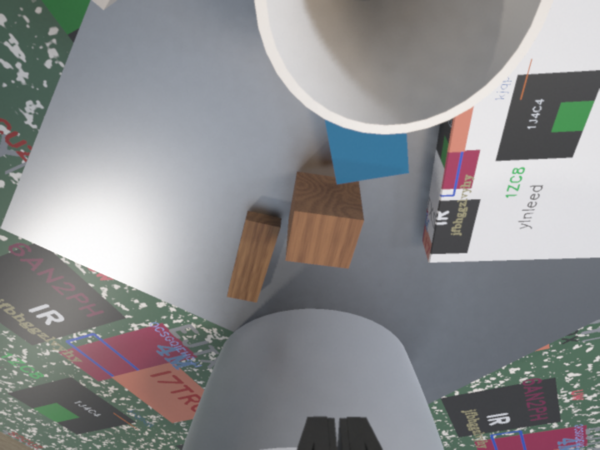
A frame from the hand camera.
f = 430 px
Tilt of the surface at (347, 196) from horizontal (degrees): 90
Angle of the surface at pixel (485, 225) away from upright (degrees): 90
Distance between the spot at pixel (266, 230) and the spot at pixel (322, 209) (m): 0.058
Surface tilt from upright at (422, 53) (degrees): 6
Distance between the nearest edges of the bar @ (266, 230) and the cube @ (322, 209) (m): 0.005
